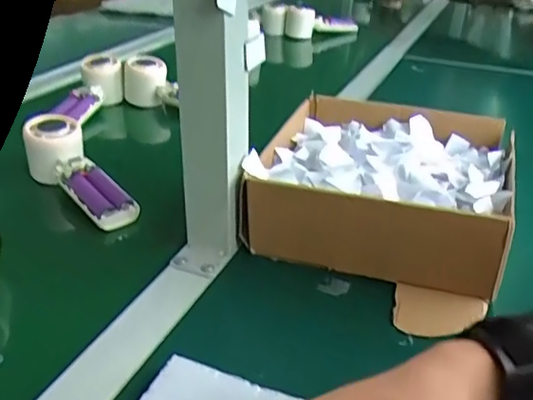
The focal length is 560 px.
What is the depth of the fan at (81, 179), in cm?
56.1
